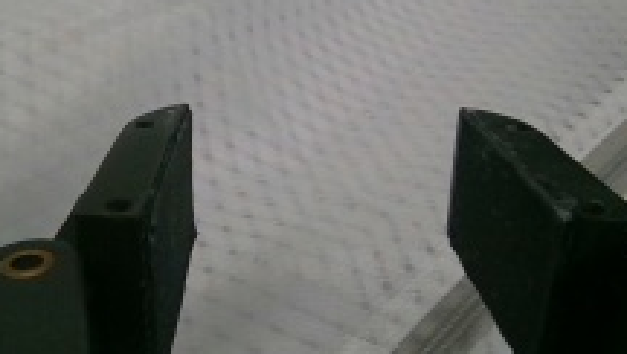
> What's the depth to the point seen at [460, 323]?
approx. 16 centimeters
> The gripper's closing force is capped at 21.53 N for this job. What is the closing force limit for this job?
21.53 N
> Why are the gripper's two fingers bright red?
They aren't red; they're black.
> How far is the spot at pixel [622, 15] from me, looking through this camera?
approx. 25 centimeters
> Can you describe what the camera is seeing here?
Two dark gripper fingers reach into view from the left and right, held apart with nothing between them. Behind them is a pale, whitish-grey surface with a pattern of small dark spots, and a greyish strip runs diagonally across the lower right.
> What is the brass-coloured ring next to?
The left gripper finger.
